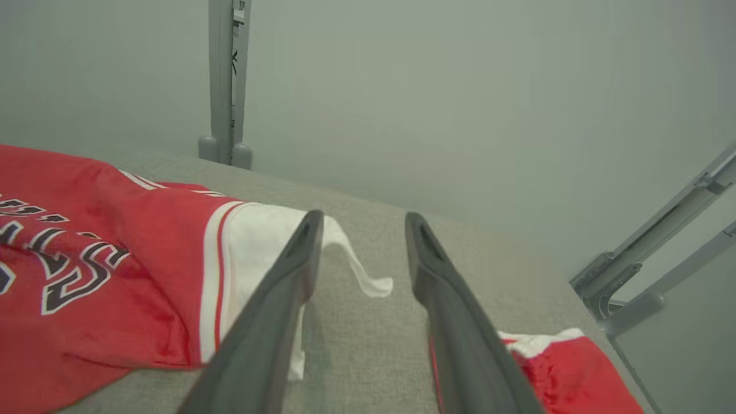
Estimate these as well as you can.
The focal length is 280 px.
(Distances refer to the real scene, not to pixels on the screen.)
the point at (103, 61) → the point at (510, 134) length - 78 cm
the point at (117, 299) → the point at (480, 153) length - 61 cm
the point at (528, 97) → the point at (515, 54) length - 9 cm
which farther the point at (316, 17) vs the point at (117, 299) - the point at (316, 17)
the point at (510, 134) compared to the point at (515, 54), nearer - the point at (515, 54)
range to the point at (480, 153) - 60 cm
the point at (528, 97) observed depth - 53 cm
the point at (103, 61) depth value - 49 cm
